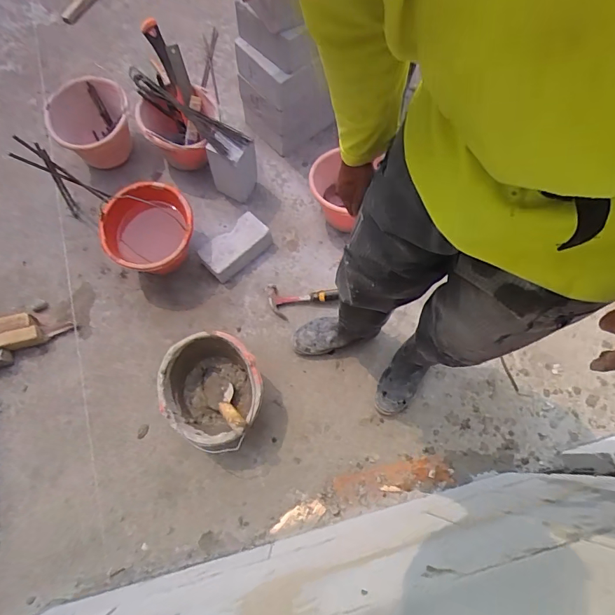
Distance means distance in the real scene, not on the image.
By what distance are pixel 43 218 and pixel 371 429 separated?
3.590ft

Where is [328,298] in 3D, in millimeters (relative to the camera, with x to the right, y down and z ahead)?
(58, -27, 1204)

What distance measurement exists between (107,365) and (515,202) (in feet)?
3.530

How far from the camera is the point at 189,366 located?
1.088m

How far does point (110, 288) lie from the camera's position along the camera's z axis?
1.226m

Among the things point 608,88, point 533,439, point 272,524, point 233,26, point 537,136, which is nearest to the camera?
point 608,88

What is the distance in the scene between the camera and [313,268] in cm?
127.9

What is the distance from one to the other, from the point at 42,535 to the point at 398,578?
0.942 m

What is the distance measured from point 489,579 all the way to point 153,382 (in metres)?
0.951

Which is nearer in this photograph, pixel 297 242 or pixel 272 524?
pixel 272 524

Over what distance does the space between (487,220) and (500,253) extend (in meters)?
0.058

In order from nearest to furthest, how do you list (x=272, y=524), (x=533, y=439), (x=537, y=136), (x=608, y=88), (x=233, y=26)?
(x=608, y=88), (x=537, y=136), (x=272, y=524), (x=533, y=439), (x=233, y=26)

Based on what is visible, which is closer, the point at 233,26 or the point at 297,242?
the point at 297,242

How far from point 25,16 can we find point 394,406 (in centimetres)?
183.5

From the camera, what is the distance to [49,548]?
1.025 meters

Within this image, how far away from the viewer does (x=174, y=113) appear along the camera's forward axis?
1.282m

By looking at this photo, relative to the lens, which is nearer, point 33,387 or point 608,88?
point 608,88

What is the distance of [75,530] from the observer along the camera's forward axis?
1025 millimetres

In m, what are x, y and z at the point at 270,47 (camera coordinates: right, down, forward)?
(-0.097, -0.673, 1.106)

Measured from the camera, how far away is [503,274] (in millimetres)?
517

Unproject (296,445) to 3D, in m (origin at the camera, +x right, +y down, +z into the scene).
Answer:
(-0.028, 0.358, 1.111)

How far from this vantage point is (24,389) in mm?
1140

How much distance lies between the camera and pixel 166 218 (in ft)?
4.322
